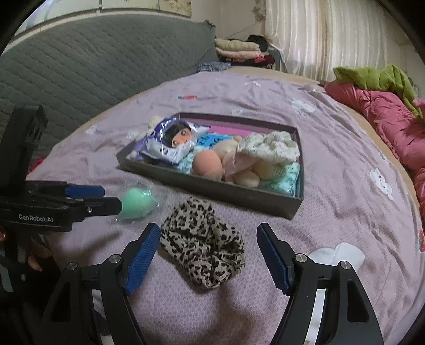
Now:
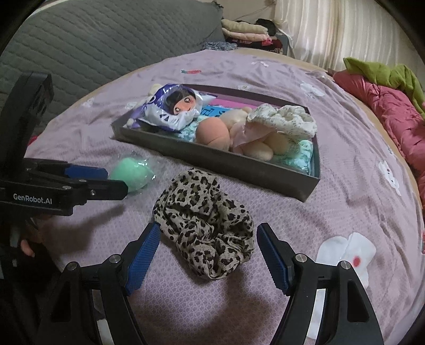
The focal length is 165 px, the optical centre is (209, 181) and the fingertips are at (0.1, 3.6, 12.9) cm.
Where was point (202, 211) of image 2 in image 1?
[199, 233]
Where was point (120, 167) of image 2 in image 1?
[127, 197]
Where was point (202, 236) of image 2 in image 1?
[201, 254]
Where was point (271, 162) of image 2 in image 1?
[258, 188]
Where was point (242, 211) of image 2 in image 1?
[232, 232]
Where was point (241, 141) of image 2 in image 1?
[231, 171]
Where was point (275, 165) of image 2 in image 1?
[261, 191]
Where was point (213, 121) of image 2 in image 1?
[207, 154]
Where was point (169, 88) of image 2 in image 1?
[167, 122]
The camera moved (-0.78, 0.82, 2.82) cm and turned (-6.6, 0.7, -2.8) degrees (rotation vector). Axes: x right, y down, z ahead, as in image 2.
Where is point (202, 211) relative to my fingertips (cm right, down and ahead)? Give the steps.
Match in image 1: (199, 233)
Lens distortion: small
Without the rotation = (199, 233) rotated by (6.6, -0.7, 2.8) degrees = (195, 212)
Shift in x = 195 − 202 = -7 px, too small to triangulate
Estimated depth ≈ 14.2 cm
Right of the camera = (x − centre x) × depth ÷ focal length = (202 − 209) × 14.2 ÷ 165 = -0.6 cm
Down from the camera = (y − centre y) × depth ÷ focal length = (211 − 181) × 14.2 ÷ 165 = 2.6 cm
From the fingertips = (right, down, depth) − fingertips = (-0.6, 2.6, 14.2) − (0.1, 3.6, 12.9) = (-0.7, -1.0, 1.3) cm
Is that point where the fingertips would close? no
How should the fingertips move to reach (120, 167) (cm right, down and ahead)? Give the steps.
Match in image 1: (127, 197)
Lens distortion: too large to triangulate
Estimated depth ≈ 16.2 cm
Right of the camera ≈ -9.8 cm
Down from the camera ≈ -1.6 cm
From the fingertips = (right, down, depth) − fingertips = (-9.8, -1.6, 16.2) − (0.1, 3.6, 12.9) = (-9.9, -5.2, 3.3) cm
Is that point where the fingertips would close? no
